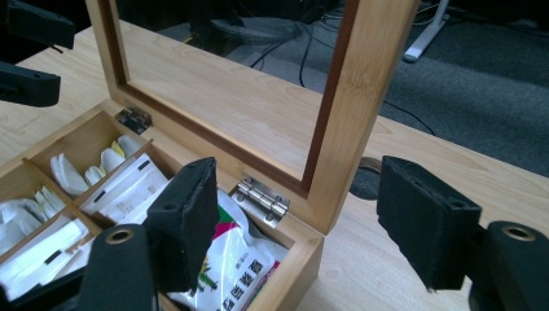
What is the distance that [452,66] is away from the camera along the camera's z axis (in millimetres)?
1379

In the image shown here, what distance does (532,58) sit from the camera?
1.365 meters

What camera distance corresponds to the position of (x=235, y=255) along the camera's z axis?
17.4 cm

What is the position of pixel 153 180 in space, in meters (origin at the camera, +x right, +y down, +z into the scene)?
(-0.093, 0.020, 0.218)

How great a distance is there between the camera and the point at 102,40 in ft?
0.721

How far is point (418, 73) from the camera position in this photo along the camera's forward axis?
1.368 m

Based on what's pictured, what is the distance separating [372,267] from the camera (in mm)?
219

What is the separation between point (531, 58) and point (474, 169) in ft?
5.265

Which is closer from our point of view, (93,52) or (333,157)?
(333,157)

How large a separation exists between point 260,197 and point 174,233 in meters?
0.115

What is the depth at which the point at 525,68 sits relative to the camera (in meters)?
1.330

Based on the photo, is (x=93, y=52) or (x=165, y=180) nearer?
(x=165, y=180)

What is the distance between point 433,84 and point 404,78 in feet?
0.423

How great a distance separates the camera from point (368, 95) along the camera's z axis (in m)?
0.116

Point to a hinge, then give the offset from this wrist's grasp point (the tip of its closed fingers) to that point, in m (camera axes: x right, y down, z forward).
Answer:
(262,197), offset (-0.016, 0.020, 0.068)

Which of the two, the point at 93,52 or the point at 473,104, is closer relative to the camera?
the point at 93,52

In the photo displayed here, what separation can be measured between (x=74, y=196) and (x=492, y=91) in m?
1.570

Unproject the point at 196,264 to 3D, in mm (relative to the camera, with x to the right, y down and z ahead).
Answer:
(-20, 29, 74)
